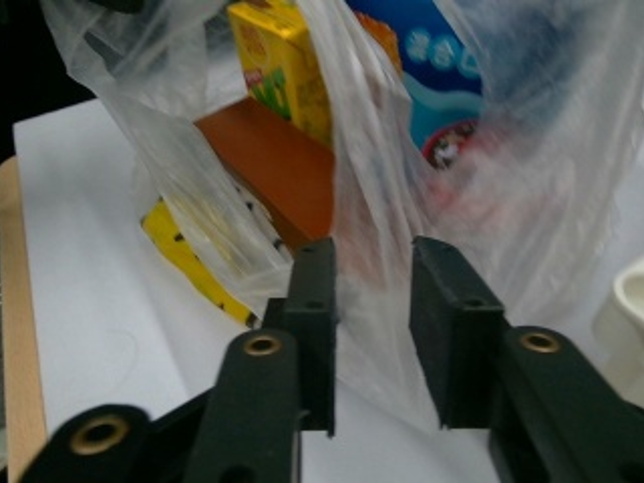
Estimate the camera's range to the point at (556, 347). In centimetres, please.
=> Maybe 6 centimeters.
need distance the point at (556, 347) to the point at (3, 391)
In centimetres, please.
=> Estimated: 126 centimeters.
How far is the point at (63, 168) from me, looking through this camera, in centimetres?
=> Approximately 36 centimeters.
